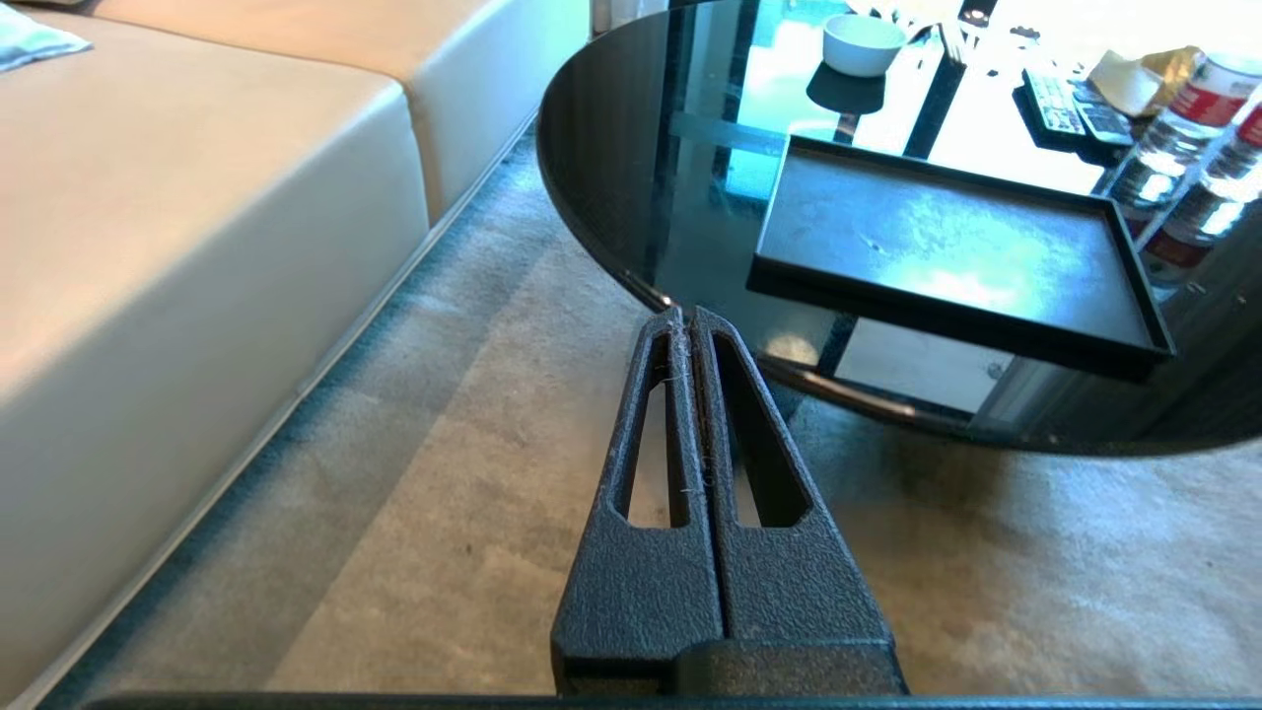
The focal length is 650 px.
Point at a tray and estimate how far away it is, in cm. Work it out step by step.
Location: (946, 248)
Edge pixels: (768, 206), (1152, 300)
Span in the image = √((1152 − 768)² + (300 − 206)²) = 395 px
Real span ≈ 35.5 cm
Depth = focal length × real span ÷ span in the image = 650 × 35.5 ÷ 395 = 58.4 cm
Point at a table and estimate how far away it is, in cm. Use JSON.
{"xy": [631, 177], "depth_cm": 68.6}
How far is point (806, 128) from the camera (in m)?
0.79
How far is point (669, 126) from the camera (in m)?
0.77
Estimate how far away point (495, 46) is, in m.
1.13
